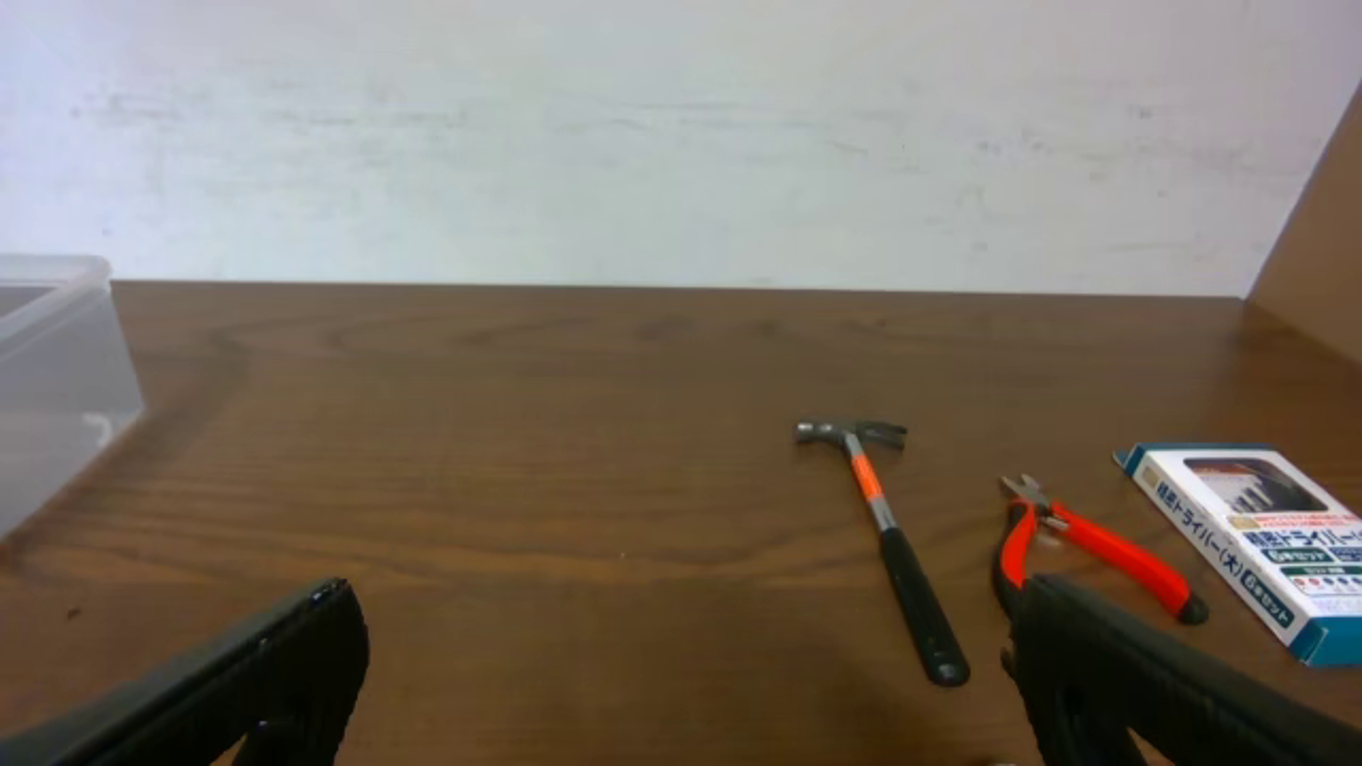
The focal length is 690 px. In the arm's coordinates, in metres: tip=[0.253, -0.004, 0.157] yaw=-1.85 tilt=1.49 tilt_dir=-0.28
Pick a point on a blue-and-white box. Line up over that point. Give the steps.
Blue-and-white box: pixel (1256, 535)
Spot straight below the gripper: below the image
Gap right in the image ≈ 0.279 m
Gap up in the image ≈ 0.187 m
Image right, in the arm's axes = (cos(yaw), sin(yaw)) = (cos(-1.85), sin(-1.85)) = (-0.276, -0.961)
Image up, in the arm's axes = (-sin(yaw), cos(yaw)) = (0.961, -0.276)
Move = gap right · image right + gap up · image up = 0.279 · (-0.276, -0.961) + 0.187 · (0.961, -0.276) = (0.103, -0.320) m
Goal = tip + move = (0.253, -0.004) + (0.103, -0.320) = (0.356, -0.324) m
Length of the move = √(0.103² + (-0.320)²) = 0.336 m
Lined up already (within 0.02 m)? 0.336 ≥ 0.02, so no
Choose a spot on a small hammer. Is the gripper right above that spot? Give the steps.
Small hammer: pixel (892, 539)
Spot straight below the gripper: below the image
Gap right in the image ≈ 0.106 m
Gap up in the image ≈ 0.193 m
Image right, in the arm's axes = (cos(yaw), sin(yaw)) = (cos(-1.85), sin(-1.85)) = (-0.276, -0.961)
Image up, in the arm's axes = (-sin(yaw), cos(yaw)) = (0.961, -0.276)
Move = gap right · image right + gap up · image up = 0.106 · (-0.276, -0.961) + 0.193 · (0.961, -0.276) = (0.156, -0.155) m
Goal = tip + move = (0.253, -0.004) + (0.156, -0.155) = (0.409, -0.159) m
Length of the move = √(0.156² + (-0.155)²) = 0.220 m
Lined up (within 0.02 m)? 0.220 ≥ 0.02, so no
